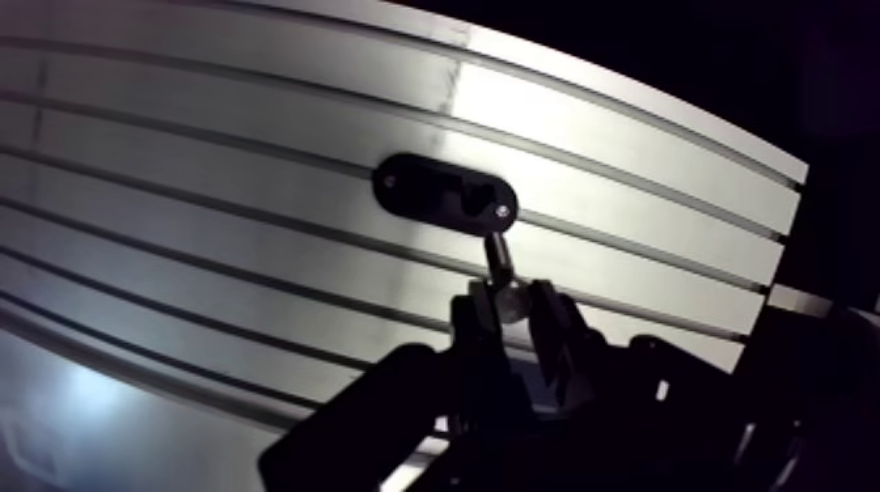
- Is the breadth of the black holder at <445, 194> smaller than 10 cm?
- yep
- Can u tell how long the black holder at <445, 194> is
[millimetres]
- 106 mm
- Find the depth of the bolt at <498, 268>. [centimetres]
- 19.2 cm
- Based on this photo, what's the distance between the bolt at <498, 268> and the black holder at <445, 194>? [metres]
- 0.160 m
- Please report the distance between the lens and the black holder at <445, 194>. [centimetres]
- 34.5 cm
